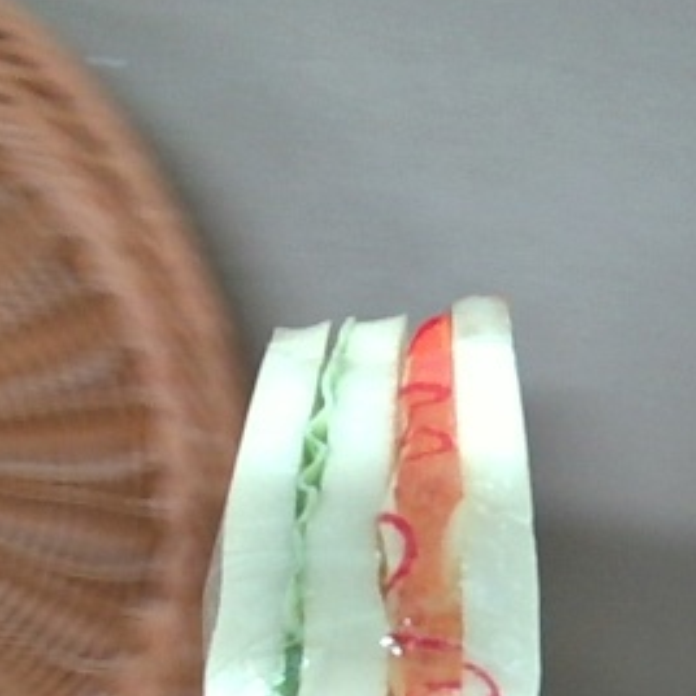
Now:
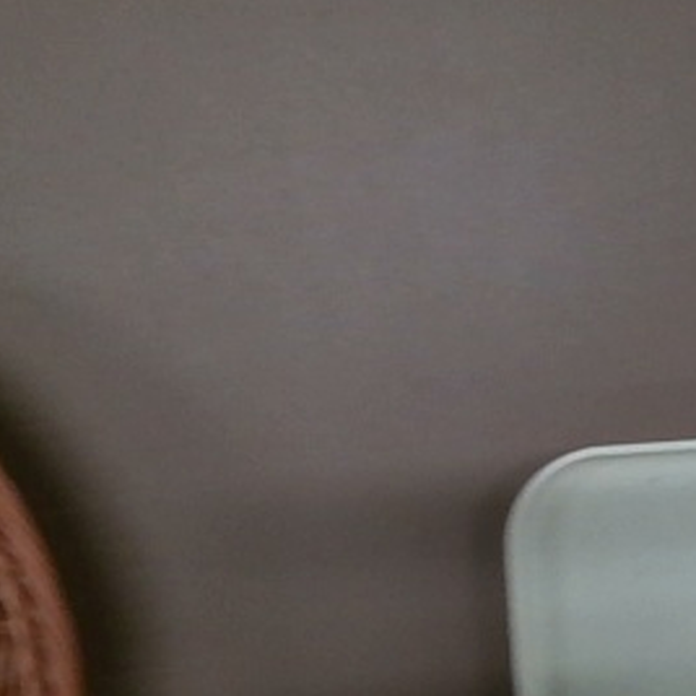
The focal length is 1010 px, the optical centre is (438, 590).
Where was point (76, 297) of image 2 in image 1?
[316, 102]
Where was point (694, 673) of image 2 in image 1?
out of view
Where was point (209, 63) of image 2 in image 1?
out of view
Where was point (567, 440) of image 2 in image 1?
out of view
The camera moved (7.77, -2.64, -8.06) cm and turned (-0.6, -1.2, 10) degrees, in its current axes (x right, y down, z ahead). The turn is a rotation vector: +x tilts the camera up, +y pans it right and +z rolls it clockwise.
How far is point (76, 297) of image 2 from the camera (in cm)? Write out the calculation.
Match in image 1: (316, 102)
Lens distortion: small
With the camera's turn undone = (316, 102) rotated by (0.6, 1.2, -10) degrees = (253, 117)
Shift in y = 117 - 297 = -180 px
Pixels from centre = 117 - 590 = -473 px
Depth = (focal length × move down - pixels from centre × move ahead) / shift = (1010 × (-2.64) - (-473) × (-8.06)) / (-180) = (-2666.4 - 3812.38) / (-180) = -6478.78 / (-180) = 36.0 cm
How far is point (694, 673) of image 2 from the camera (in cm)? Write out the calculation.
Match in image 1: out of view, so can't triangulate
Depth by eye ≈ 37.9 cm
